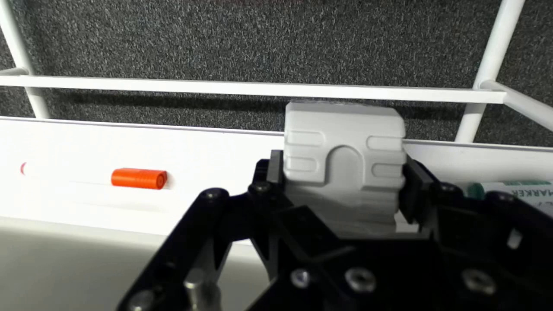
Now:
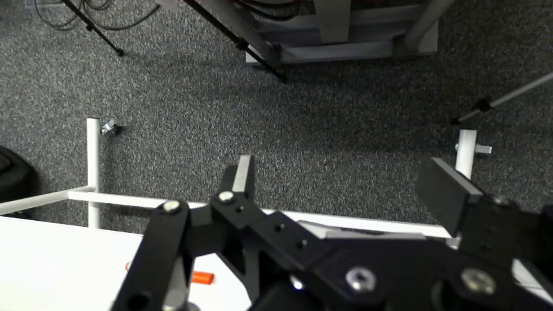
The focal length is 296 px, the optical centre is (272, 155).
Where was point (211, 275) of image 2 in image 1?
[162, 175]
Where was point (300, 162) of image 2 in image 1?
[288, 18]
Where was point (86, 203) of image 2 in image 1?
[25, 90]
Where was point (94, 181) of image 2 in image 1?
[22, 61]
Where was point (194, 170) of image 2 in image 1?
[151, 40]
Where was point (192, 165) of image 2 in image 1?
[147, 32]
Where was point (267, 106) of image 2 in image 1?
out of view
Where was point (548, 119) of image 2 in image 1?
out of view
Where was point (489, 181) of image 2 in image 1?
[532, 28]
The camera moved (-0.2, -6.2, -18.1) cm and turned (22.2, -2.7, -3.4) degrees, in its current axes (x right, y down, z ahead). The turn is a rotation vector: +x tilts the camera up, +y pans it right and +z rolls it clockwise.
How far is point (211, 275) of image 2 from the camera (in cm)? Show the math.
Same point in image 1: (162, 175)
Lens distortion: small
Corrected for the turn = (162, 175) rotated by (-22.2, 2.7, 3.4) degrees = (163, 291)
Disparity in x = 163 − 211 = -48 px
Pixels from centre = 163 − 272 = -109 px
Depth = (focal length × move right − pixels from centre × move ahead) ÷ disparity = (296 × (-0.2) − (-109) × (-18.1)) ÷ (-48) = (-59.2 − 1972.9) ÷ (-48) = -2032.1 ÷ (-48) = 42.3 cm
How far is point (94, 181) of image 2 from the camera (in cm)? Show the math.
Same point in image 1: (22, 61)
Lens distortion: small
Corrected for the turn = (22, 61) rotated by (-22.2, 2.7, 3.4) degrees = (59, 167)
Disparity in x = 59 − 94 = -35 px
Pixels from centre = 59 − 272 = -213 px
Depth = (focal length × move right − pixels from centre × move ahead) ÷ disparity = (296 × (-0.2) − (-213) × (-18.1)) ÷ (-35) = (-59.2 − 3855.3) ÷ (-35) = -3914.5 ÷ (-35) = 111.8 cm
